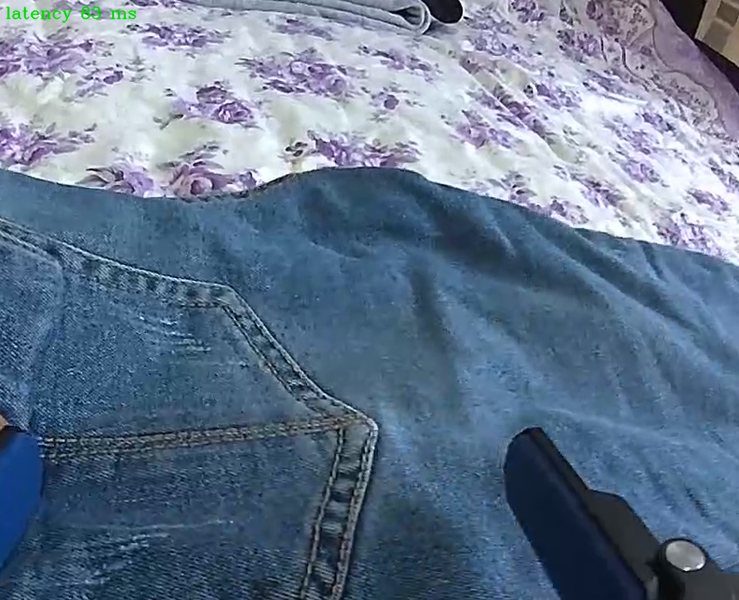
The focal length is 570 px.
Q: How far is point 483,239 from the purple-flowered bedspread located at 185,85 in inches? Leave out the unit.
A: 7.3
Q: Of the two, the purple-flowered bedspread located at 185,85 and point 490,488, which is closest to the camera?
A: point 490,488
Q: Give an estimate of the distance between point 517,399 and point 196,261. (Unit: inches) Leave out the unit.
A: 3.7
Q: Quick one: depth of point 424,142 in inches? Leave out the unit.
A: 11.6
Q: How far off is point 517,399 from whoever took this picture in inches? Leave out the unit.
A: 6.0
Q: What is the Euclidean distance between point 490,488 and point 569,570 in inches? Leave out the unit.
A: 1.7
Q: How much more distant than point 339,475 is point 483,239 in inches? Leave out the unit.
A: 3.2
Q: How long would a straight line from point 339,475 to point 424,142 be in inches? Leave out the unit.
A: 8.5
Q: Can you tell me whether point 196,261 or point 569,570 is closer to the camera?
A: point 569,570
